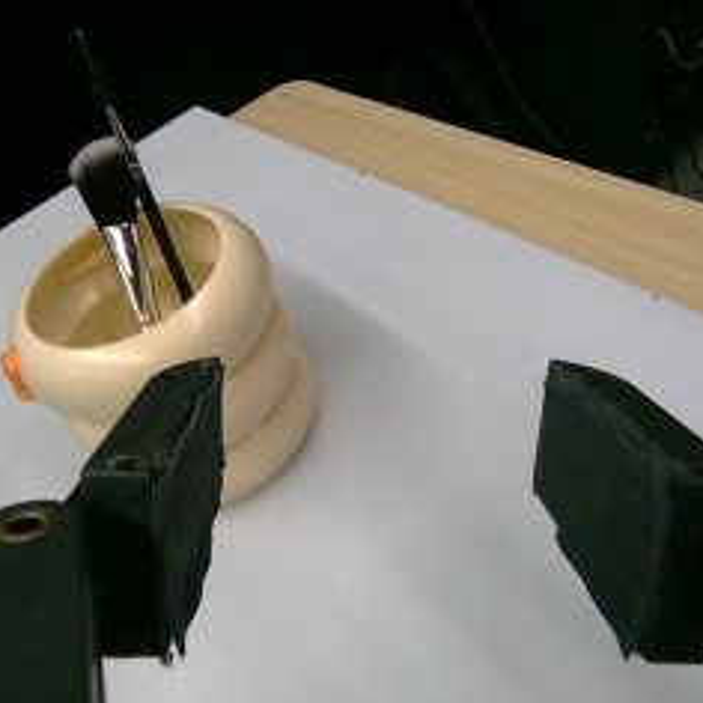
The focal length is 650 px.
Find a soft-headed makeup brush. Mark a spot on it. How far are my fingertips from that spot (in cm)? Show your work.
Where the fingertips would meet: pixel (369, 395), depth ≈ 11.2 cm
Soft-headed makeup brush: pixel (96, 168), depth ≈ 25.0 cm
Forward = object depth - fingertip depth = 25.0 - 11.2 = 13.8 cm
Right of the fingertips ≈ -9.4 cm
Down from the fingertips ≈ -8.0 cm
Straight-line distance = √(forward² + right² + down²) = √(13.8² + (-9.4)² + (-8.0)²) = 18.5 cm
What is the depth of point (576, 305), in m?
0.309
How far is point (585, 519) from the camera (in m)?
0.086
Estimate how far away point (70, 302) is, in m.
0.268
